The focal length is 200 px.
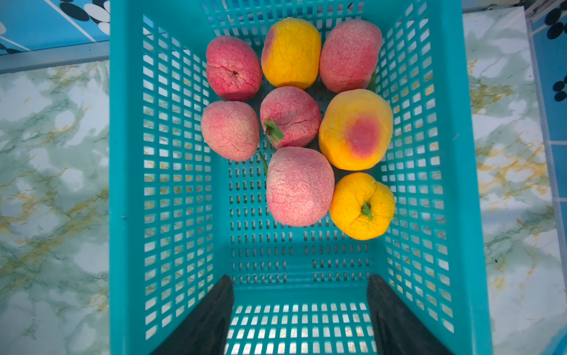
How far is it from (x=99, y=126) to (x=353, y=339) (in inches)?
15.17

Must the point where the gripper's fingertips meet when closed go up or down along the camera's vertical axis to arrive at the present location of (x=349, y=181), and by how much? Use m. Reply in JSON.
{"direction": "up", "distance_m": 0.044}

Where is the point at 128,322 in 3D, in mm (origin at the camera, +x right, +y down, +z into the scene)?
(-121, 101, 143)

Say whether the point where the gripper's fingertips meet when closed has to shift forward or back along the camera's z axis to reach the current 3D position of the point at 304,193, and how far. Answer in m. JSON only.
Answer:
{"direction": "forward", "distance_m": 0.076}

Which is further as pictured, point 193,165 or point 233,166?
point 233,166

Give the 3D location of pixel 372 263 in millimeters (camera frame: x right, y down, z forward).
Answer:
(92, 99, 235)

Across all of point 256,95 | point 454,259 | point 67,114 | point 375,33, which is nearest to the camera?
point 454,259

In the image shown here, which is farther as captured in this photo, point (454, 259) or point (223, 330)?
point (454, 259)

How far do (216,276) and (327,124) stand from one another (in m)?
0.203

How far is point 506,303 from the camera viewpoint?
0.761 ft

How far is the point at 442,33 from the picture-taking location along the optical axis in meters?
0.149

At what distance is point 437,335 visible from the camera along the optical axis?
0.532 feet

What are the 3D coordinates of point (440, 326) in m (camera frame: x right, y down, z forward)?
(0.117, 0.114, 0.159)

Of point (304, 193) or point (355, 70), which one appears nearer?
point (304, 193)

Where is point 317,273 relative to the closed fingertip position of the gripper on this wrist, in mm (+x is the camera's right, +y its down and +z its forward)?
(26, 61, 143)

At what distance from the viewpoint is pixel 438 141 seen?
0.506 feet

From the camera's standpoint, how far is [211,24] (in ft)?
0.685

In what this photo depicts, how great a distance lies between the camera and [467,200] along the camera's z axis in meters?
0.138

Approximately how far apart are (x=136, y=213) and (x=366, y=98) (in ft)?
0.677

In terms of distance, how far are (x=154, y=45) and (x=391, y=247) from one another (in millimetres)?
291

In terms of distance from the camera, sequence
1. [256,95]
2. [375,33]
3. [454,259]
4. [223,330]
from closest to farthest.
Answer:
[223,330]
[454,259]
[375,33]
[256,95]

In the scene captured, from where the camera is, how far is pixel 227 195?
245 mm

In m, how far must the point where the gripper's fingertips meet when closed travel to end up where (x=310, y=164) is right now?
0.100

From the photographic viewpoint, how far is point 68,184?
0.262 metres

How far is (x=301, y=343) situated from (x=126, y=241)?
0.550 ft

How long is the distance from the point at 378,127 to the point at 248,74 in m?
0.139

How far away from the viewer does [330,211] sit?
19.8 cm
